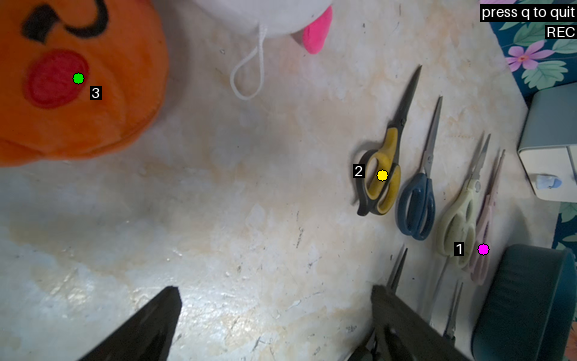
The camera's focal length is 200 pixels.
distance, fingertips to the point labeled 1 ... 396 millimeters.
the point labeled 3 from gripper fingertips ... 112 millimeters.
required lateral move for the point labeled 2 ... Right.
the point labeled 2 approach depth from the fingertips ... 118 millimeters.
